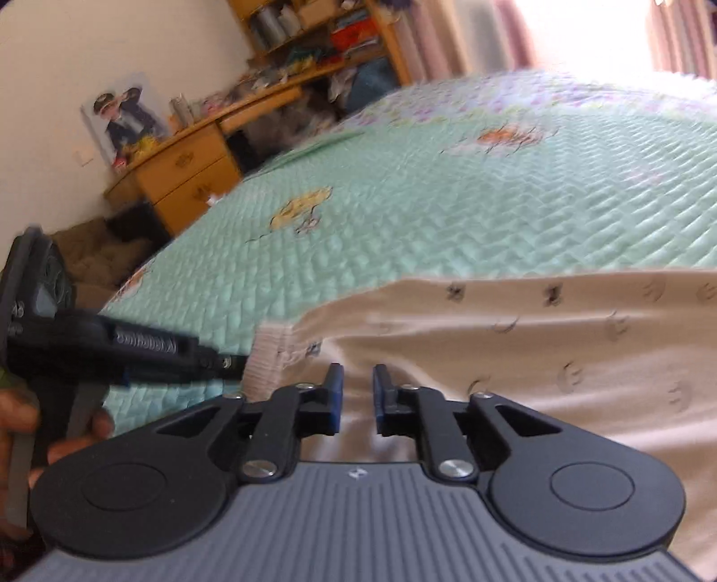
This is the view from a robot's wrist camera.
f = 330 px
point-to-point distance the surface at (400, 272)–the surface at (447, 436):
7.7 inches
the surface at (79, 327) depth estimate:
4.6 inches
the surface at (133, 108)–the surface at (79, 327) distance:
74.3 inches
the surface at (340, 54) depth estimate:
67.7 inches
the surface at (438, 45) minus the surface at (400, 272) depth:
53.0 inches
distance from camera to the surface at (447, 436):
2.7 inches
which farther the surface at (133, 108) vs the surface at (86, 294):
the surface at (133, 108)
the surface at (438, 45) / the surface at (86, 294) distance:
85.9 inches
